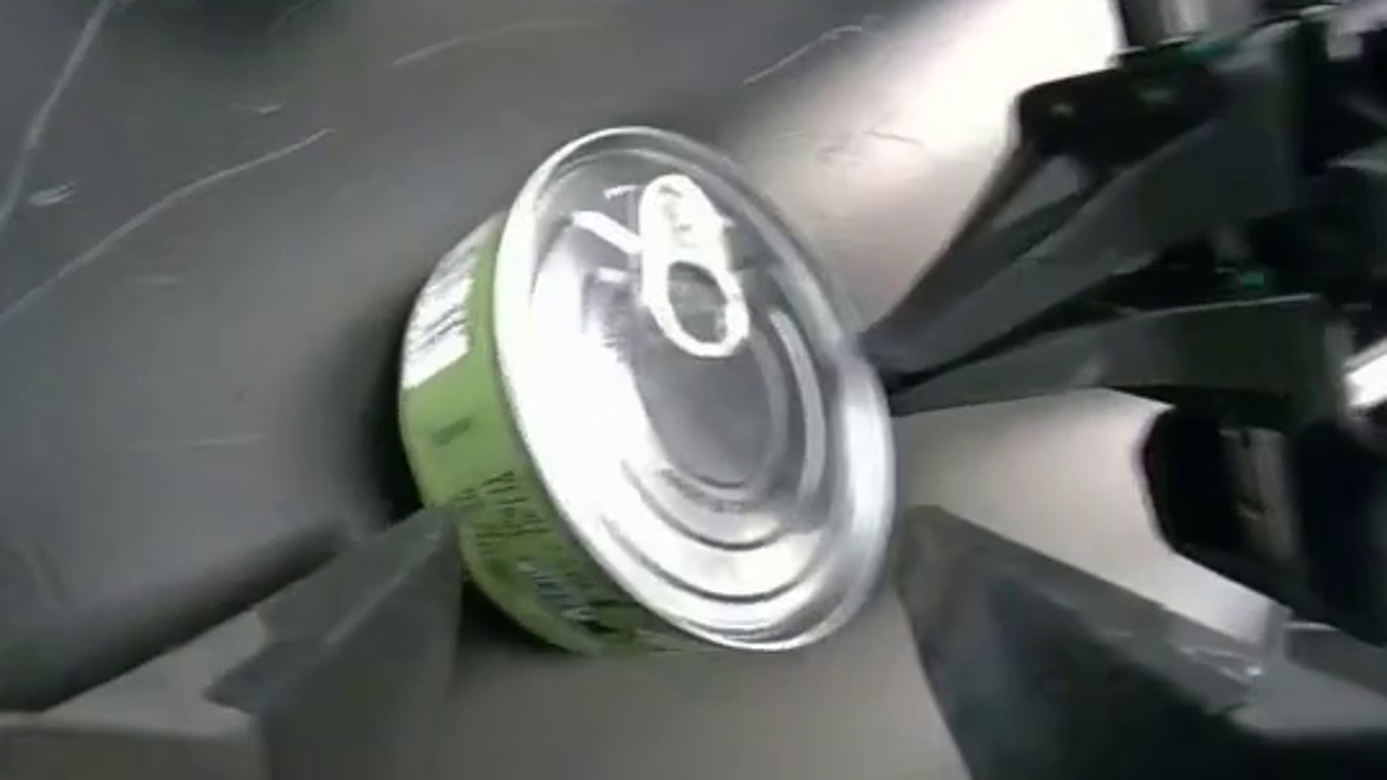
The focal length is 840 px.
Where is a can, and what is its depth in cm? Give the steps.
Location: (652, 400)
Endpoints: (522, 189), (758, 650)
Size in pixels = sqrt((758 - 522)^2 + (650 - 189)^2) = 518 px
Actual size: about 7.7 cm
Depth = focal length * actual size / size in pixels = 840 * 7.7 / 518 = 12.5 cm
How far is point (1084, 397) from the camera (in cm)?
29.9
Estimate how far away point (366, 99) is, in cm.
14.8
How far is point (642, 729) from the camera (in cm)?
15.2
